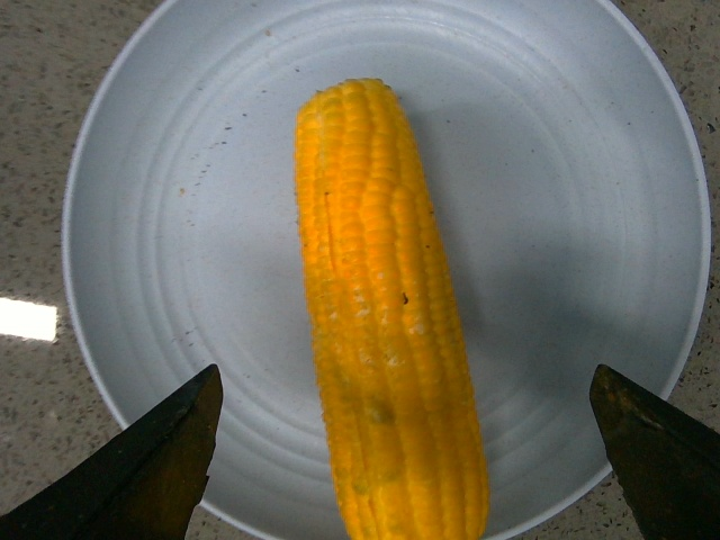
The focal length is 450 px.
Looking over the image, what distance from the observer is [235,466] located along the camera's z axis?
16.8cm

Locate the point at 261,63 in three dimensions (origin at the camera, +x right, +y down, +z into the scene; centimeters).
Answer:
(-3.8, -8.1, 17.1)

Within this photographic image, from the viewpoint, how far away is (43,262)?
19.0cm

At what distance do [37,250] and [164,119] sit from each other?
0.275ft

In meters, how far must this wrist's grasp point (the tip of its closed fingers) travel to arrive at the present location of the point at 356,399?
0.034

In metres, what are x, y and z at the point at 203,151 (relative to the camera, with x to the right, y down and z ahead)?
(-0.061, -0.048, 0.174)

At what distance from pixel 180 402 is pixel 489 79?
0.153m

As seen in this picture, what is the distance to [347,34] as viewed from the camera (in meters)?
0.169

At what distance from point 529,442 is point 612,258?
7.5 centimetres

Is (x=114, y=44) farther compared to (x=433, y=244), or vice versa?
(x=114, y=44)

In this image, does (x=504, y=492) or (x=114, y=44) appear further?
(x=114, y=44)

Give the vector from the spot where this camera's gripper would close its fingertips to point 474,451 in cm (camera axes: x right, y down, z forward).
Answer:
(2.5, 2.9, 3.0)

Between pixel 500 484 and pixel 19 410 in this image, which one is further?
pixel 19 410

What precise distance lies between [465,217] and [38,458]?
20.6 centimetres

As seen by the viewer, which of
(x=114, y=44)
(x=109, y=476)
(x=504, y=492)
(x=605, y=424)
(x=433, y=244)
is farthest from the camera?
(x=114, y=44)

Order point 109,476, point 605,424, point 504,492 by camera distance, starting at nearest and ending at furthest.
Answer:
point 109,476, point 605,424, point 504,492

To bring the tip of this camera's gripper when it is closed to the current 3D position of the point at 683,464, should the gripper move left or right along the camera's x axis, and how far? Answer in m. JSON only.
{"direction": "right", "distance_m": 0.047}

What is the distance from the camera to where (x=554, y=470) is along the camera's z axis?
0.156m

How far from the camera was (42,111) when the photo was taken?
0.191 m

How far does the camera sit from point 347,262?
13.0 centimetres

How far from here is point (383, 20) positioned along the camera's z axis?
0.168 m

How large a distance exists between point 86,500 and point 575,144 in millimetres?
175

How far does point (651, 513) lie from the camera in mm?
83

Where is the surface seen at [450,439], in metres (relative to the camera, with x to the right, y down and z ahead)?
(0.026, 0.047, 0.127)

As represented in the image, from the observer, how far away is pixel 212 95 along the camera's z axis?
0.561 feet

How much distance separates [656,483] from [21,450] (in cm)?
23.3

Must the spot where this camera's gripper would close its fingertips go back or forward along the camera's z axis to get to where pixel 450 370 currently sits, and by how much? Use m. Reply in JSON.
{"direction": "forward", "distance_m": 0.031}
